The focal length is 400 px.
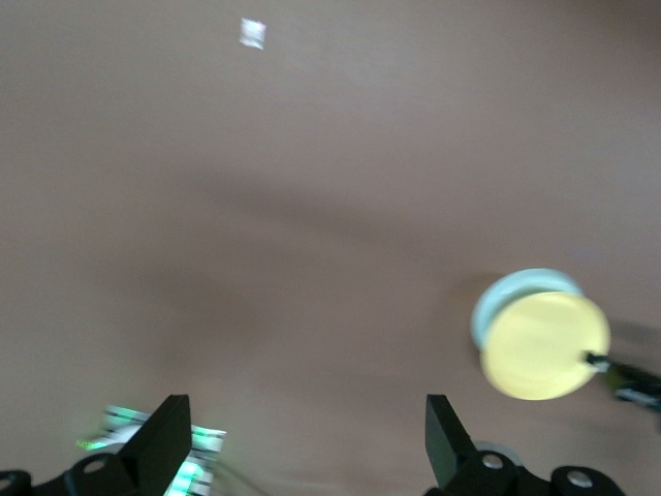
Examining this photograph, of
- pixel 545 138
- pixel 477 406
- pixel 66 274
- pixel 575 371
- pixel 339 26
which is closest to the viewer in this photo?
pixel 339 26

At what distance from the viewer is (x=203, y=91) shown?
53.1 centimetres

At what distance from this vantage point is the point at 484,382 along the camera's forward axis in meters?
0.708

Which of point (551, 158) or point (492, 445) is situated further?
point (492, 445)

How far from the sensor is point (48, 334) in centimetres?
64.4

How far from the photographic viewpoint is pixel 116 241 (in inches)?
23.47

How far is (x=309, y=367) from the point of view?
2.239ft

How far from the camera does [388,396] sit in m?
0.709

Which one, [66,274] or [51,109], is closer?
[51,109]

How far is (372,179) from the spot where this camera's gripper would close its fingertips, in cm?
45.3

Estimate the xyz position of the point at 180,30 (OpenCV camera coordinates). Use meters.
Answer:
(-0.196, -0.283, 0.506)

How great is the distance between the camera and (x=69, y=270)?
0.609 metres

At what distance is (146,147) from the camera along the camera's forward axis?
1.810ft

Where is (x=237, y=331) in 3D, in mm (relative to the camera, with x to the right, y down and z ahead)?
(-158, 129, 654)

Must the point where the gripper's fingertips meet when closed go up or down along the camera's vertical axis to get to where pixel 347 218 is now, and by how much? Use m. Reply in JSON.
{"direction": "up", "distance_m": 0.113}

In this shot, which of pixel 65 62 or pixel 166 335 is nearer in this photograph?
pixel 65 62

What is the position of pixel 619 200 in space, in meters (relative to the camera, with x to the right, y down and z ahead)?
(0.434, -0.078, 0.604)

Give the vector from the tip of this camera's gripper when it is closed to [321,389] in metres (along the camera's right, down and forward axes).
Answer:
(-0.011, 0.176, 0.534)

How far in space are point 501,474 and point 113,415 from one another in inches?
30.67

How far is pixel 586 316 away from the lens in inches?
24.36

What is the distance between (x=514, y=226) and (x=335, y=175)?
0.287 meters

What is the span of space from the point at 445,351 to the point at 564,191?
315 mm

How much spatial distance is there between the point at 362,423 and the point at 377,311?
0.228 m

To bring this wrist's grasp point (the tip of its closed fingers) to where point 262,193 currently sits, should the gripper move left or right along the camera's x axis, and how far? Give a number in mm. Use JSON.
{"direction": "left", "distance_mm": 92}

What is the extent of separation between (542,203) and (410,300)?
9.79 inches

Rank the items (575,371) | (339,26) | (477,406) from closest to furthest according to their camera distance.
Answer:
1. (339,26)
2. (575,371)
3. (477,406)

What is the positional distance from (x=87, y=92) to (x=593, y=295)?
2.684ft
